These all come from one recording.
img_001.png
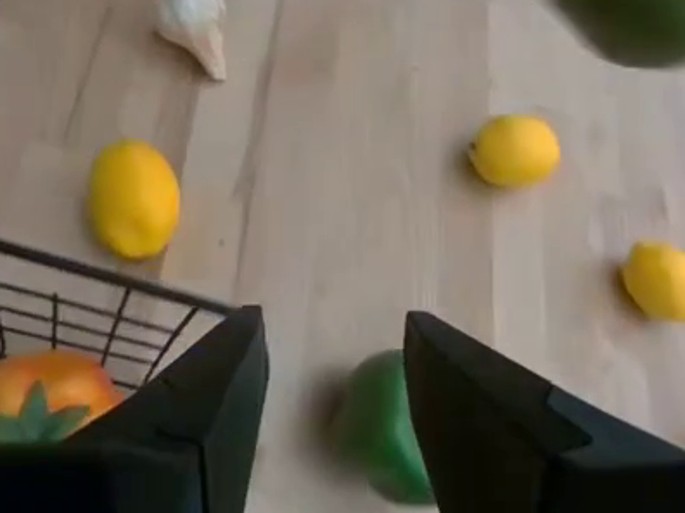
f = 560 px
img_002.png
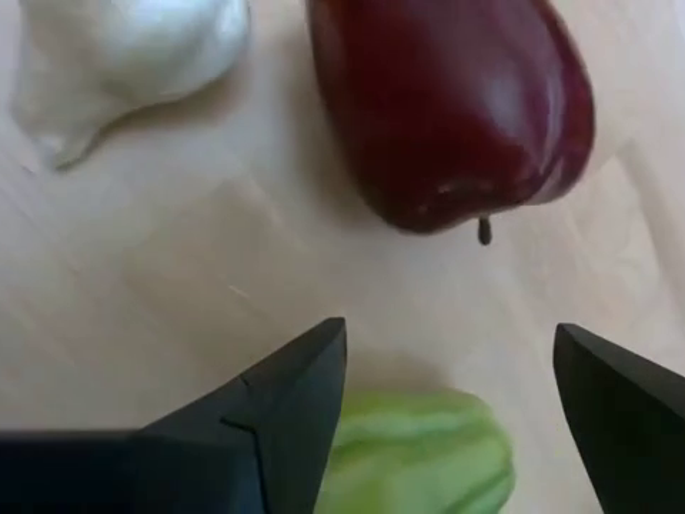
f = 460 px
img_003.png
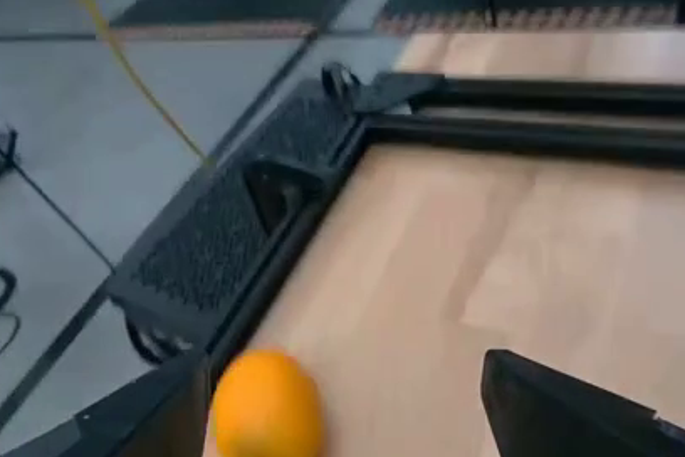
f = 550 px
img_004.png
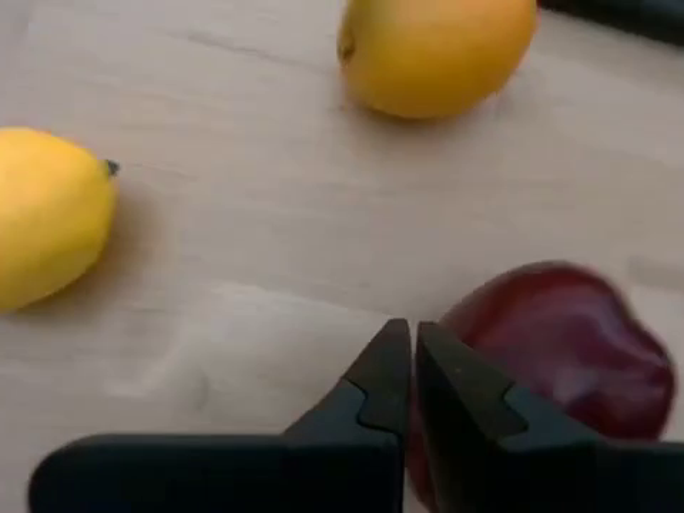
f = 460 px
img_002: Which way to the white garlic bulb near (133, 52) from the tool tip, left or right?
Left
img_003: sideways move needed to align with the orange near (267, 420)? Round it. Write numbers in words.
Left by three centimetres
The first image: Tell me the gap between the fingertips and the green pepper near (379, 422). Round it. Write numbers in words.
Eighteen centimetres
